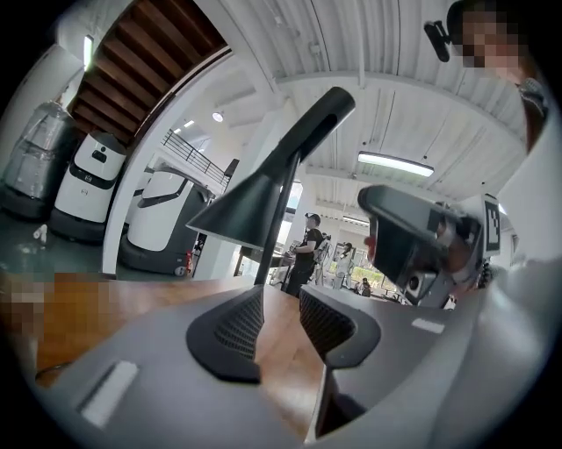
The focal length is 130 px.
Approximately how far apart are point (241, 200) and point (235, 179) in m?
1.327

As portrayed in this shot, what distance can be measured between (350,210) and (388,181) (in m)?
1.993

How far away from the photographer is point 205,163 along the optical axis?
644.3 cm

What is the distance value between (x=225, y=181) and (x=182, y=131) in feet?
11.822

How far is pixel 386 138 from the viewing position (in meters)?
1.466

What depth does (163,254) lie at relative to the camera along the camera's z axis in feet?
3.431

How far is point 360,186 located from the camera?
115.85 inches

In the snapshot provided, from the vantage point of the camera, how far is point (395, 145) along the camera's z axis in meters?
1.494

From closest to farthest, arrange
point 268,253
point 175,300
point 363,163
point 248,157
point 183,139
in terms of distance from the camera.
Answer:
point 268,253
point 175,300
point 248,157
point 363,163
point 183,139

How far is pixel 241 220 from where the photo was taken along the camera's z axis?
0.148 metres

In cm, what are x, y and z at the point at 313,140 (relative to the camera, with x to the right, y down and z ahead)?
(4.1, -10.5, 15.1)

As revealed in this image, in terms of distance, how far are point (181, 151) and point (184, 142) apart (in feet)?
1.518

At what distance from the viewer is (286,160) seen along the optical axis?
0.523 ft

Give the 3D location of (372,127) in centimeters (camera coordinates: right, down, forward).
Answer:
(131.8, -137.7, 142.8)

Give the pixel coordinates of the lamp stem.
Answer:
[283,210]

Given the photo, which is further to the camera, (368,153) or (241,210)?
(368,153)

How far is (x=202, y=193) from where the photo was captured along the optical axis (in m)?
1.291

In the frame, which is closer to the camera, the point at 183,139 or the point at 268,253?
the point at 268,253
